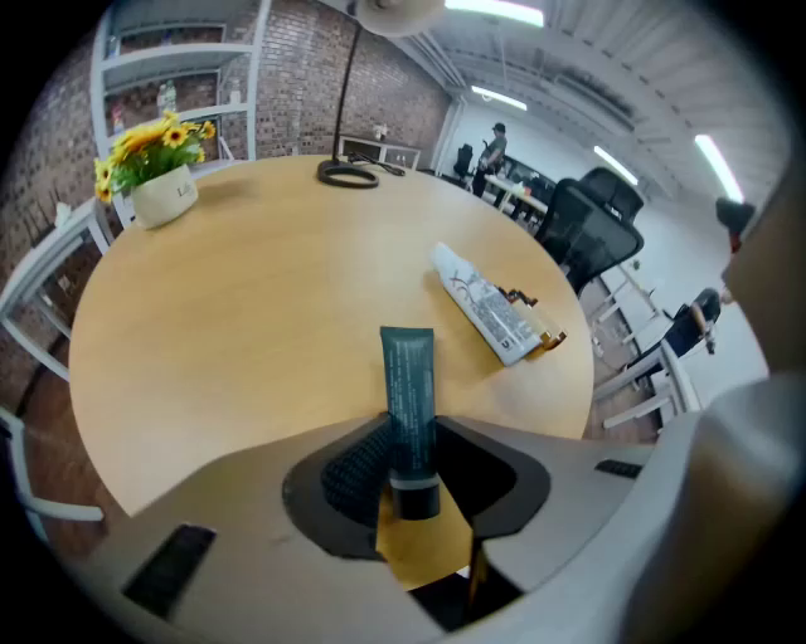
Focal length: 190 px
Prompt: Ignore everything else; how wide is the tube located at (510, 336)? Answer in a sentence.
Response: The real-world width of the tube located at (510, 336) is close to 40 mm.

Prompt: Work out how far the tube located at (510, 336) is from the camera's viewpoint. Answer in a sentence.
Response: The tube located at (510, 336) has a depth from the camera of 159 mm.

